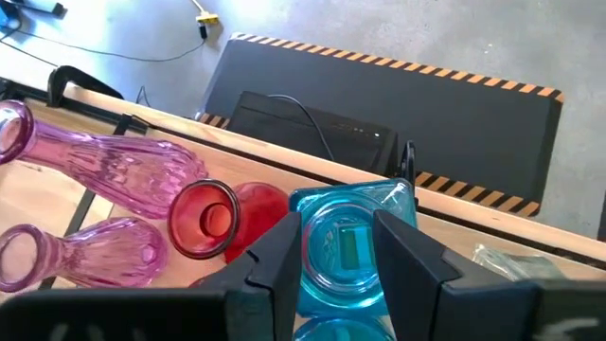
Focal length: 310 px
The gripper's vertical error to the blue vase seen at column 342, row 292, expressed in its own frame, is three centimetres down.
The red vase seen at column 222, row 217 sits ten centimetres from the gripper's fingertips.
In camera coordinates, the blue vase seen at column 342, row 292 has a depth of twelve centimetres.
